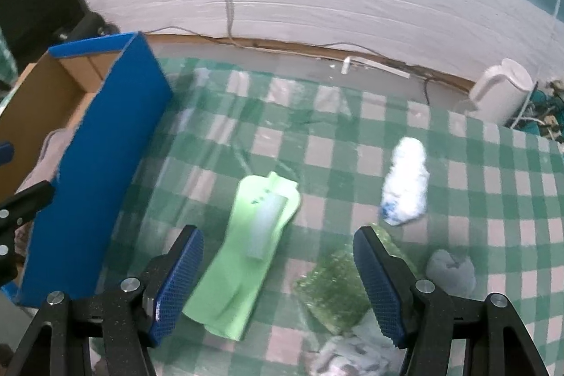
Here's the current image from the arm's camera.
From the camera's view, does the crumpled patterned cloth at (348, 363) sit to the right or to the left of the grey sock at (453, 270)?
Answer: left
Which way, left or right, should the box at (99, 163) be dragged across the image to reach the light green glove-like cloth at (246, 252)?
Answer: right
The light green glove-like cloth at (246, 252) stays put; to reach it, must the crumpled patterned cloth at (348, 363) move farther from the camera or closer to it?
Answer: farther
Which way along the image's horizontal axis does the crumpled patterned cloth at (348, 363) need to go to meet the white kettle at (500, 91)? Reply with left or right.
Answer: right
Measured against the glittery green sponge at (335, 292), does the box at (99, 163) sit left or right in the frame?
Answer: left
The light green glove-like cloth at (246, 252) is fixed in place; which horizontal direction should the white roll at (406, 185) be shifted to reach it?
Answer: left
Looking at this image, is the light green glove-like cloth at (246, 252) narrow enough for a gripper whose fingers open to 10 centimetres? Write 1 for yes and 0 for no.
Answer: 1
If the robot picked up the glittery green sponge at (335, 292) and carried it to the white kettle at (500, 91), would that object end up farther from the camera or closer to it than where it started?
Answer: farther
